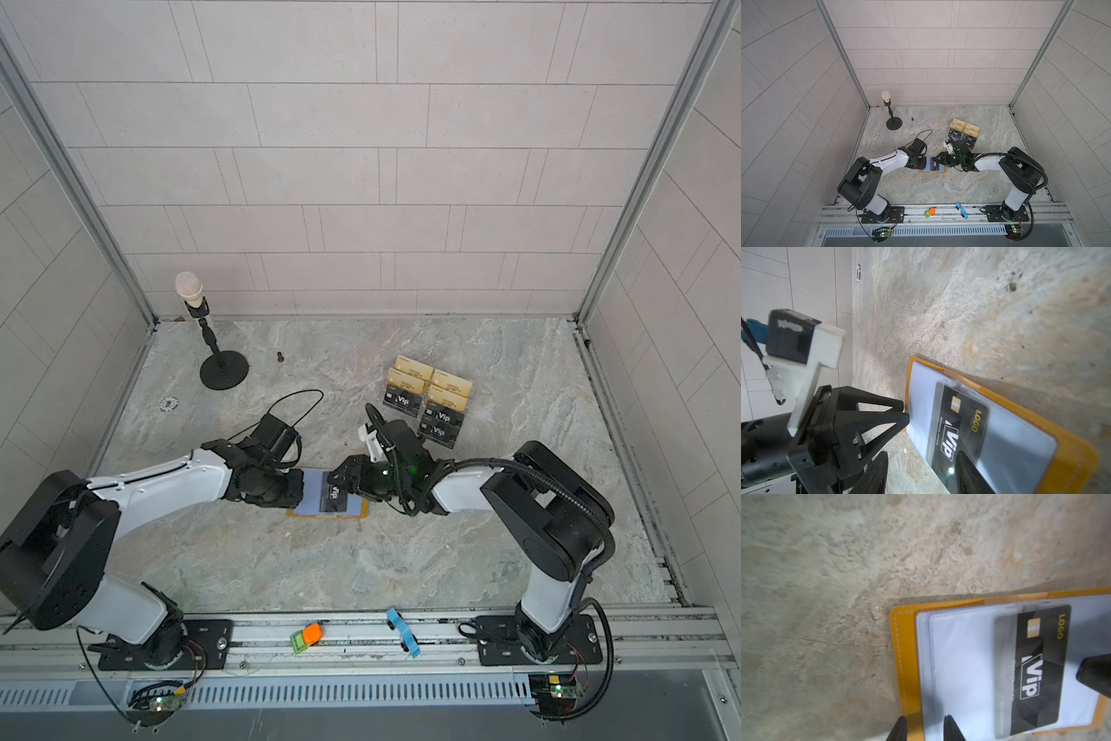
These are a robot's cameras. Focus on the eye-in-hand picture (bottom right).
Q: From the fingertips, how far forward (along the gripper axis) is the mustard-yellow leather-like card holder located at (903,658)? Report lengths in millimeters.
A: 10 millimeters from the fingertips.
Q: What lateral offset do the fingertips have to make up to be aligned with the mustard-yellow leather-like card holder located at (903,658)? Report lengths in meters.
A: Probably 0.013 meters to the left.
